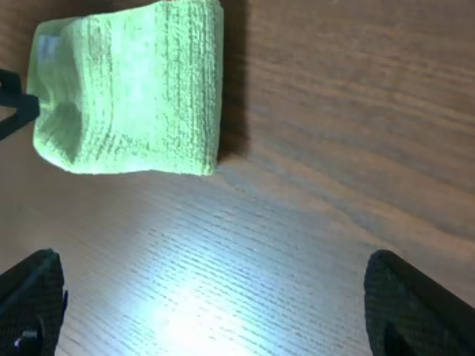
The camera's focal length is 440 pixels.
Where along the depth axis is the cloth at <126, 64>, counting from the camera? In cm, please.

30.1 cm

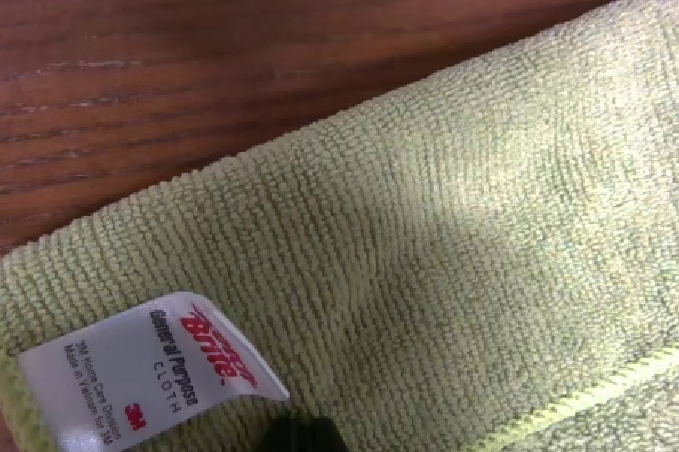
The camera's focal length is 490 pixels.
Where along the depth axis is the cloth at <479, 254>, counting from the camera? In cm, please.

10.3 cm

